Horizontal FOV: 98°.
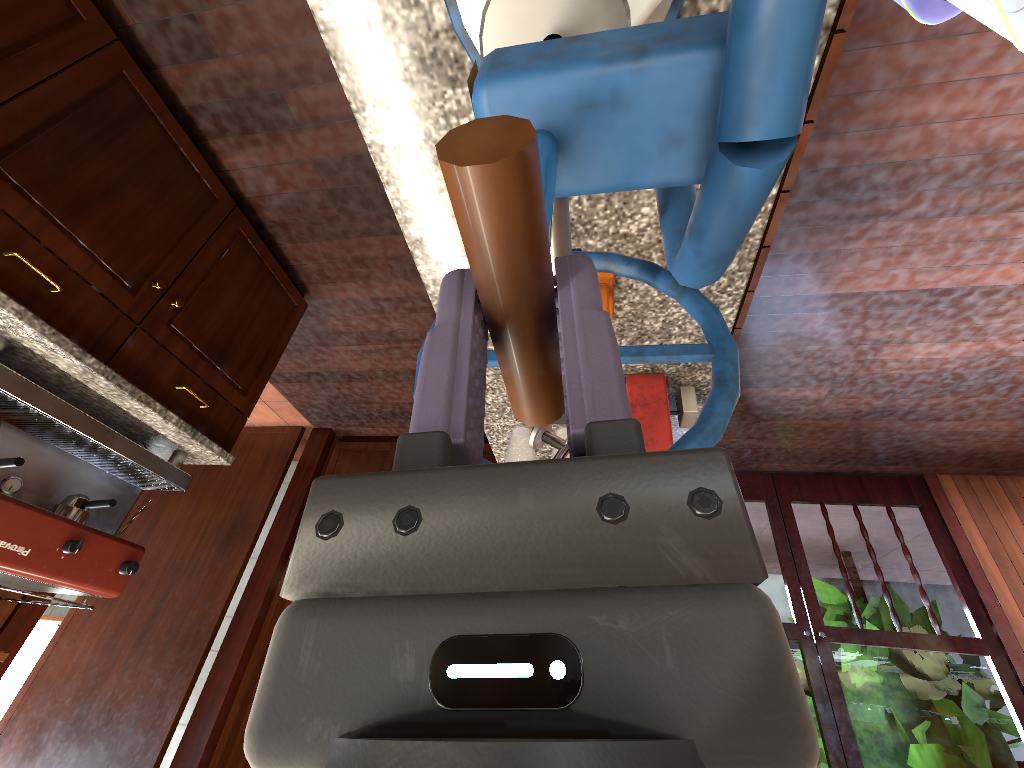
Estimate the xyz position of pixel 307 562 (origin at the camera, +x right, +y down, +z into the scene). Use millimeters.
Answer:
(-31, 27, 68)

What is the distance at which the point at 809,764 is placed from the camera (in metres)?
0.047

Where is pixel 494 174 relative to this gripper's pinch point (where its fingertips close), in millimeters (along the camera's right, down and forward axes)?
(-5, -9, -47)

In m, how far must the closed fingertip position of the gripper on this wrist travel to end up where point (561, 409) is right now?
0.045

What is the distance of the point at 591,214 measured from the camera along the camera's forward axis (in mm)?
665

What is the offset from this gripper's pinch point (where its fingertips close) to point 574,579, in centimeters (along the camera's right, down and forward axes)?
(0.6, 5.5, -6.7)

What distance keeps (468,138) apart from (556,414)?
0.287 ft

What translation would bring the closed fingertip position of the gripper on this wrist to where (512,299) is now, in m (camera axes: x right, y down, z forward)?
(-0.002, 0.009, -0.023)

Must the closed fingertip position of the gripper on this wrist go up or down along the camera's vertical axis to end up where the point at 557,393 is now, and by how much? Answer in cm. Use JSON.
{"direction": "down", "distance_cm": 3.1}

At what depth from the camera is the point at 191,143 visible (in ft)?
4.903

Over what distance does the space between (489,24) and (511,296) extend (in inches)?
8.16

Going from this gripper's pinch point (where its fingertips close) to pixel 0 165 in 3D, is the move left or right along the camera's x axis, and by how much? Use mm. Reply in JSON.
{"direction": "left", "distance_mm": 1170}

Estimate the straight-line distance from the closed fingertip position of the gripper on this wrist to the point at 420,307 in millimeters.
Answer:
2091

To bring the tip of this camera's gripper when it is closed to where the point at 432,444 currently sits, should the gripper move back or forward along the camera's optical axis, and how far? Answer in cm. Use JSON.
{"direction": "back", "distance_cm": 4.2}

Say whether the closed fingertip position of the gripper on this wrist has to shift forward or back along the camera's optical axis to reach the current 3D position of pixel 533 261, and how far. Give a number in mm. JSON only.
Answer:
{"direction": "back", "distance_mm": 29}

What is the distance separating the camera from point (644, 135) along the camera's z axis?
165mm

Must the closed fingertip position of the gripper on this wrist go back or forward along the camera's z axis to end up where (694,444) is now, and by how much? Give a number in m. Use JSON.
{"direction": "forward", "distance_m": 0.113}

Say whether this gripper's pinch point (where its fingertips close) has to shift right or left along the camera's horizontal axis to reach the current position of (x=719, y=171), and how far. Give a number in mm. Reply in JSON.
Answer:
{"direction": "right", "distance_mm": 72}

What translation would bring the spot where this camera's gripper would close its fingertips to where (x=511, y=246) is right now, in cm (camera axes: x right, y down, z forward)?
(-0.2, 0.0, -3.4)
